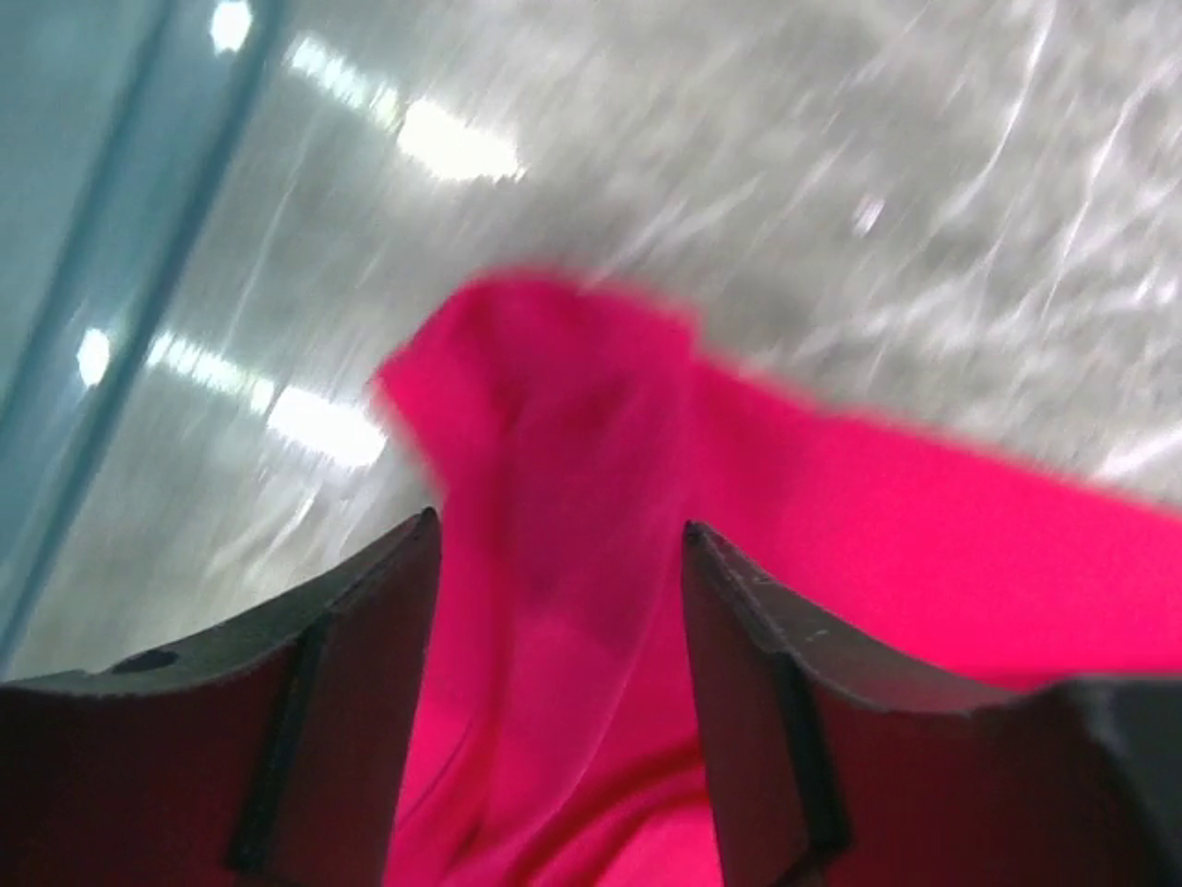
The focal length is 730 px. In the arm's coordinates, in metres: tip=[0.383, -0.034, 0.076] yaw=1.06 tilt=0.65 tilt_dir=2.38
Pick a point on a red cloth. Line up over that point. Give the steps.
Red cloth: pixel (573, 424)
Going straight down, the gripper lands at: (539, 479)
Gap right in the picture ≈ 0.008 m
Gap up in the picture ≈ 0.015 m
Picture right, in the arm's axes = (cos(yaw), sin(yaw)) = (cos(1.06), sin(1.06)) = (0.489, 0.872)
Picture up, in the arm's axes = (-sin(yaw), cos(yaw)) = (-0.872, 0.489)
Move = gap right × picture right + gap up × picture up = 0.008 × (0.489, 0.872) + 0.015 × (-0.872, 0.489) = (-0.009, 0.014) m
Goal = tip + move = (0.383, -0.034) + (-0.009, 0.014) = (0.374, -0.020) m
Length of the move = √((-0.009)² + 0.014²) = 0.017 m
Lined up before the move (within 0.02 m)? 0.017 < 0.02, so yes
